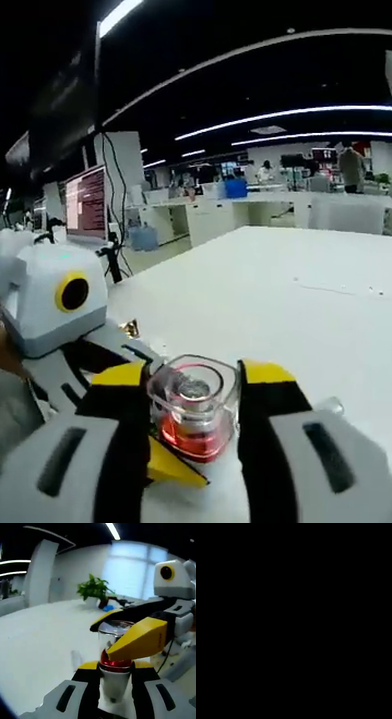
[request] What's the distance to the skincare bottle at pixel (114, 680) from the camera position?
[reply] 0.08 m
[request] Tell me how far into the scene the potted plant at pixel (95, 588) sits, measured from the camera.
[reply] 0.87 m
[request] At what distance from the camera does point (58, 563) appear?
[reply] 2.51 m
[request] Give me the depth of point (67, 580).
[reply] 2.54 m
